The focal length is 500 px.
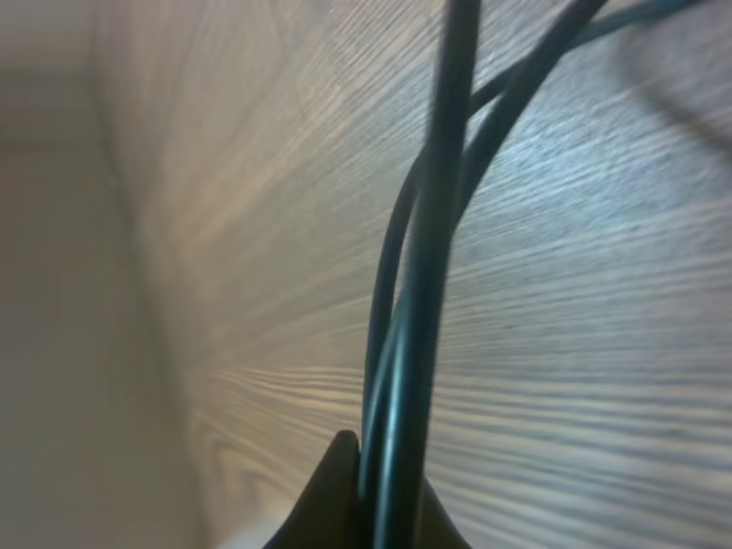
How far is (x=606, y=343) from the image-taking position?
14.8 centimetres

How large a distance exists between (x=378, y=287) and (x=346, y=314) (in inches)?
1.55

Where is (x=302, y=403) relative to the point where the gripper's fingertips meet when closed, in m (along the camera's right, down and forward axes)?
(-0.045, 0.056, 0.254)

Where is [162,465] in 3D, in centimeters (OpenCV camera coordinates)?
(-30.8, 29.0, 74.9)

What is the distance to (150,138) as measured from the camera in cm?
53.6

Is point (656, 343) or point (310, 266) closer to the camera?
point (656, 343)

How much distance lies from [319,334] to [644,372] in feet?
0.648

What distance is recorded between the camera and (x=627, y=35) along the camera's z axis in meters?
0.124

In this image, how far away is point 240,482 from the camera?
1.791 ft

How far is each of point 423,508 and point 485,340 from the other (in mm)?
132

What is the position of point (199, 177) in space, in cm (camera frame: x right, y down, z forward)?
(-14.4, -8.4, 42.9)

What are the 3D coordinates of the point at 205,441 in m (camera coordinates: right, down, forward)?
(-0.211, 0.220, 0.651)

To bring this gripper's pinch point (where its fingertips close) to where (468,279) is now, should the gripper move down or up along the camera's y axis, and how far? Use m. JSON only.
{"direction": "up", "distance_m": 0.033}

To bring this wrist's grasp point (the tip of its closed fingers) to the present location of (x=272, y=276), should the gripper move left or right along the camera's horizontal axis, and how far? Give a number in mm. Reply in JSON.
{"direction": "left", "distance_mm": 66}

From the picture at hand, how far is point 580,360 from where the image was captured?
15.6 centimetres

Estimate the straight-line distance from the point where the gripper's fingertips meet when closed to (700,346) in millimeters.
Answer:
93

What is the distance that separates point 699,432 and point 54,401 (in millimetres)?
777

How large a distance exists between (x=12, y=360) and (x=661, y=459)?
2.555ft

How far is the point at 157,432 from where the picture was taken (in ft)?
2.466

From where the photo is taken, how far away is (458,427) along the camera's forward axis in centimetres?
21.4

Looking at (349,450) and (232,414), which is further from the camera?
(232,414)

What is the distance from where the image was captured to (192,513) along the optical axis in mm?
762

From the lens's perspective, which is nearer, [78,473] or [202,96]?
[202,96]

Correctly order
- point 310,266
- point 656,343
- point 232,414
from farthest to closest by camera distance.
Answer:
1. point 232,414
2. point 310,266
3. point 656,343

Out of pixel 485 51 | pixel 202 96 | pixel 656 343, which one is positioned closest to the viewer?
pixel 656 343

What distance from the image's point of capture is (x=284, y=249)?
32.0cm

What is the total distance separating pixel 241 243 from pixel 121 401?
0.491m
